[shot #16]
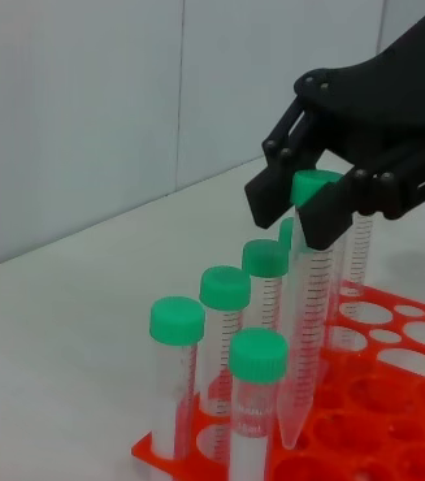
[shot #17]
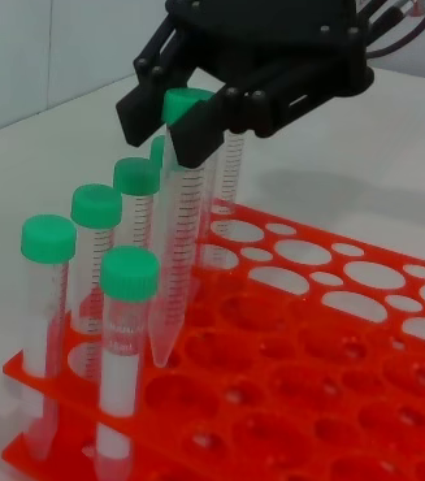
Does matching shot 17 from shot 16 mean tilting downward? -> yes
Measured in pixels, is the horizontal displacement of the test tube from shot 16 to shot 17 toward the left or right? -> left
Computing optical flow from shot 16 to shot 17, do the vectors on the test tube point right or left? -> left
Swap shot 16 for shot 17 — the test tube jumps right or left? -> left
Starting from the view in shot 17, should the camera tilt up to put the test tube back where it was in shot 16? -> yes
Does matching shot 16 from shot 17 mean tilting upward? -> yes
